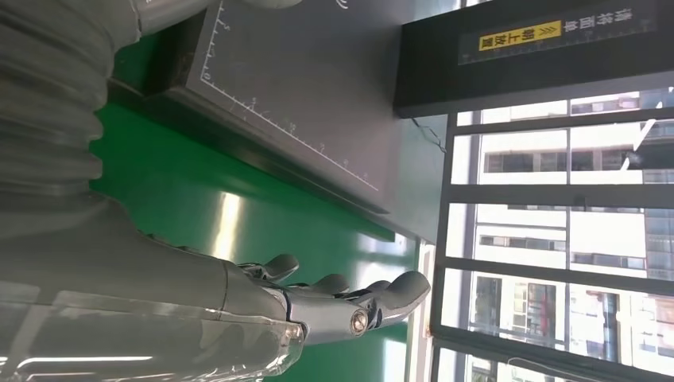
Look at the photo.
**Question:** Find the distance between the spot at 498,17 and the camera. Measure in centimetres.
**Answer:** ~46.8 centimetres

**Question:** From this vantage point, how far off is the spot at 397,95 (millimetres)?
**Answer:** ~520 millimetres

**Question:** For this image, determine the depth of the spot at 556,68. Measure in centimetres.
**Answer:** ~41.7 centimetres

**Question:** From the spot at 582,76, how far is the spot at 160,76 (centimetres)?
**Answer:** ~45.3 centimetres

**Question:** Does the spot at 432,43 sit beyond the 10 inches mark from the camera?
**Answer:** yes

